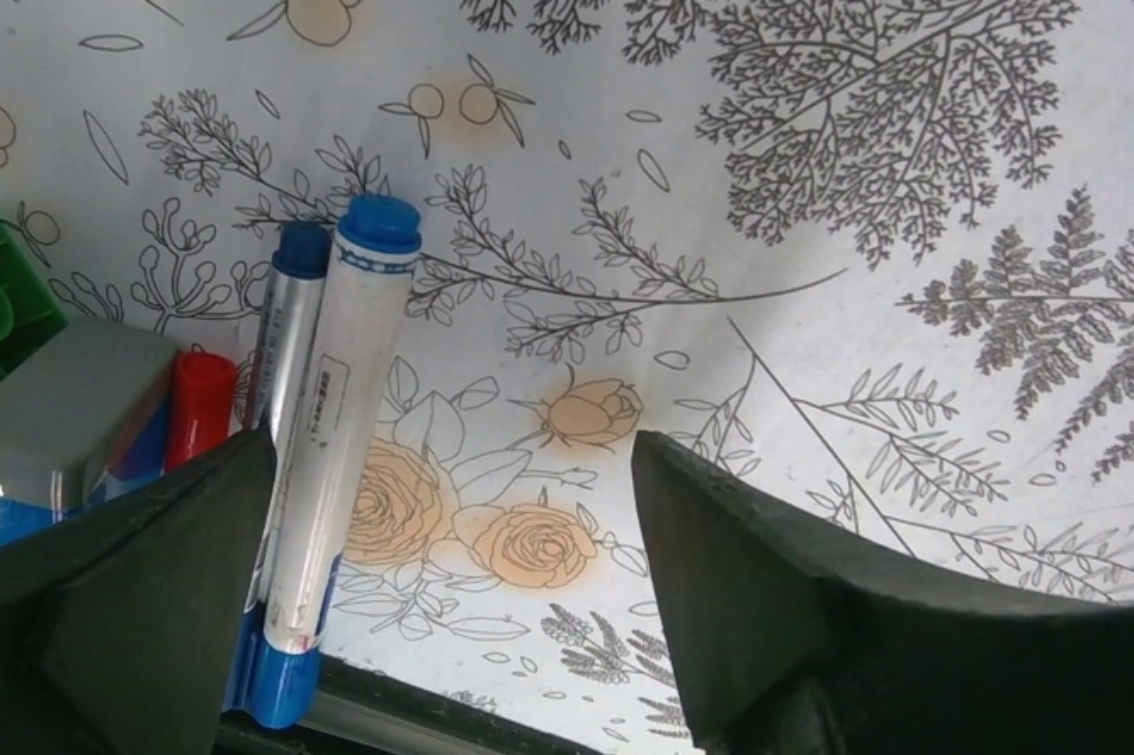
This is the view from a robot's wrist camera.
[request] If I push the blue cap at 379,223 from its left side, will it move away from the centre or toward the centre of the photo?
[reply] Toward the centre
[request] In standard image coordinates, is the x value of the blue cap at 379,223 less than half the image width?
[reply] Yes
